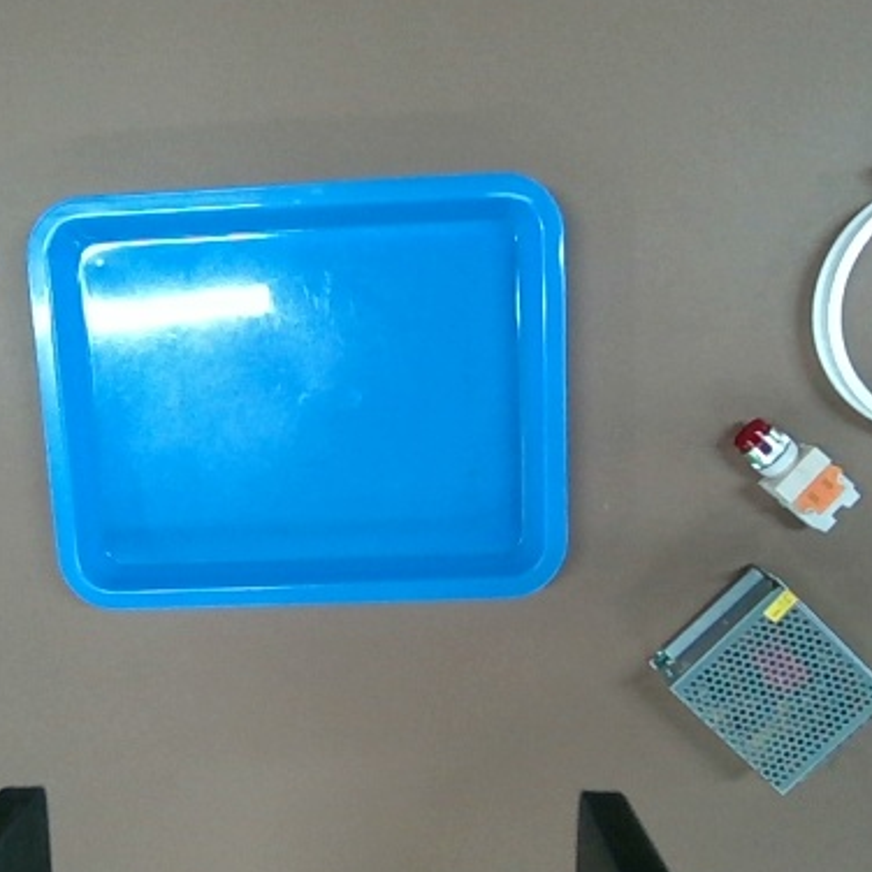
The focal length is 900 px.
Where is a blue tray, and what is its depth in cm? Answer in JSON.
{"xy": [307, 381], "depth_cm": 59.7}
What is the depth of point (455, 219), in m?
0.574
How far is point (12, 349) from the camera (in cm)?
60.0
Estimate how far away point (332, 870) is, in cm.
65.6
